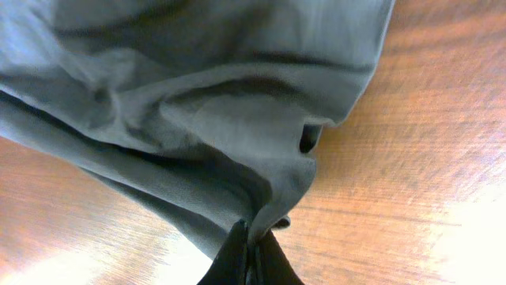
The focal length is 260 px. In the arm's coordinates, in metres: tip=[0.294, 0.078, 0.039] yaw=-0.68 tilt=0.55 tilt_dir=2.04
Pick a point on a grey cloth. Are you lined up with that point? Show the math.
Grey cloth: at (179, 93)
Where the gripper would land: (296, 190)
Offset right in the image ~ -0.077 m
Offset up in the image ~ 0.049 m
Image right, in the arm's axes = (cos(yaw), sin(yaw)) = (cos(-0.68), sin(-0.68)) = (0.778, -0.629)
Image up, in the arm's axes = (-sin(yaw), cos(yaw)) = (0.629, 0.778)
Move = offset right * image right + offset up * image up = -0.077 * (0.778, -0.629) + 0.049 * (0.629, 0.778) = (-0.029, 0.087) m
Goal = tip + move = (0.294, 0.078) + (-0.029, 0.087) = (0.265, 0.165) m
Distance to move = sqrt((-0.029)**2 + 0.087**2) = 0.092 m
Lined up (within 0.02 m)? 0.092 >= 0.02, so no
